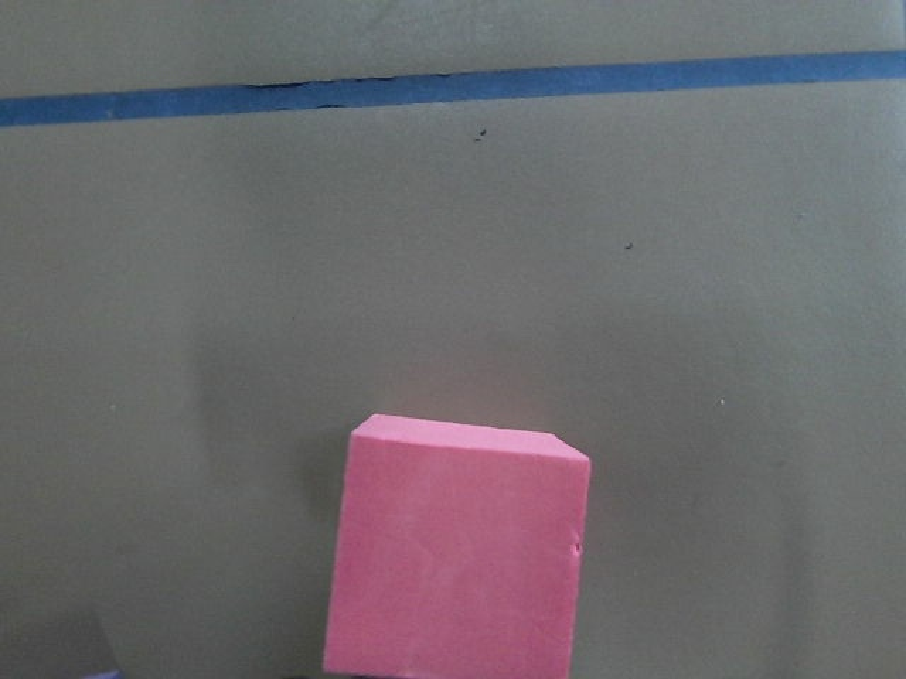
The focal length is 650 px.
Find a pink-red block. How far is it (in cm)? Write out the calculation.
Location: (456, 549)
Edge pixels: (337, 542), (579, 569)
Size in the image = sqrt((579 - 337)^2 + (569 - 542)^2) = 244 px
True size ≈ 6.2 cm
Distance = focal length * true size / size in the image = 650 * 6.2 / 244 = 16.5 cm
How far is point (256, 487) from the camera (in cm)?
22.4
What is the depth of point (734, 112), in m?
0.230
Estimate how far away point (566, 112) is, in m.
0.229
